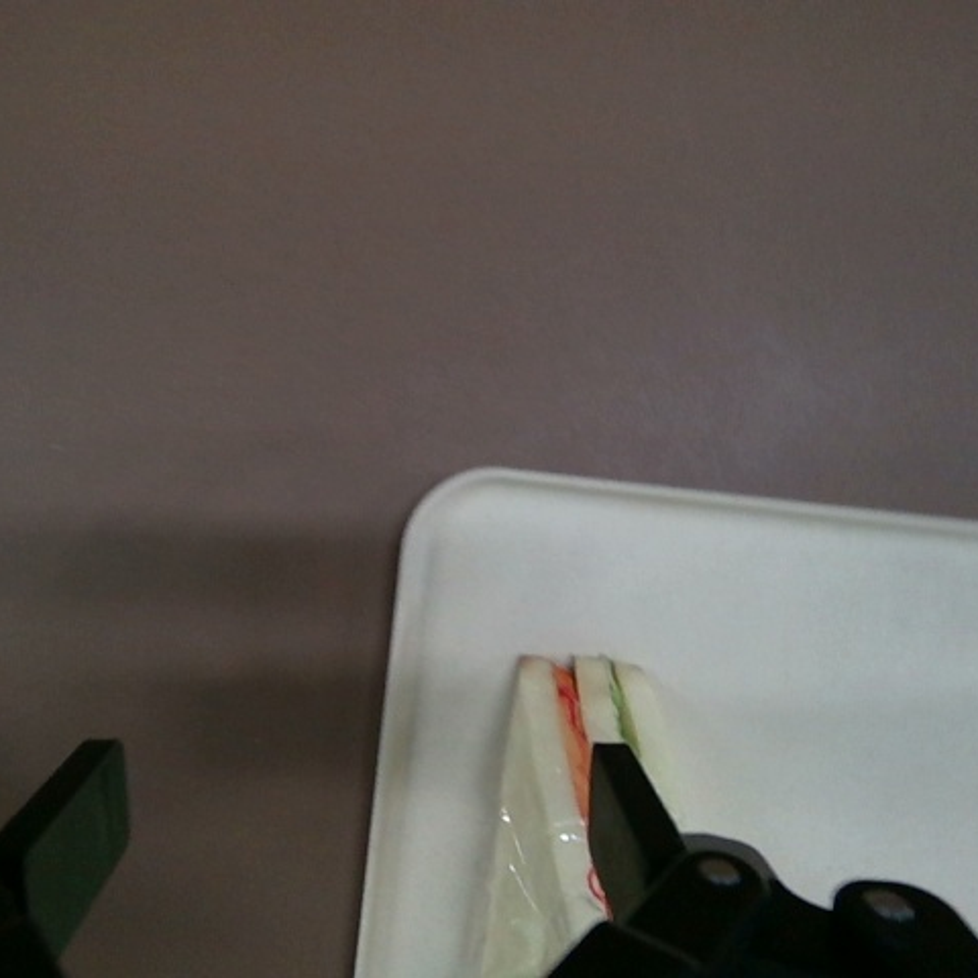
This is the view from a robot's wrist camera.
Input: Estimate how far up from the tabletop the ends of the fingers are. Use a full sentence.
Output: The tool tip's height over the tabletop is 6 inches.
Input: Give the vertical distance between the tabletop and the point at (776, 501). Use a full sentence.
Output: Measured up from the tabletop, the point at (776, 501) is at 0 inches.
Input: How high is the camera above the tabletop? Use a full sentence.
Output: The lens's height over the tabletop is 12 inches.
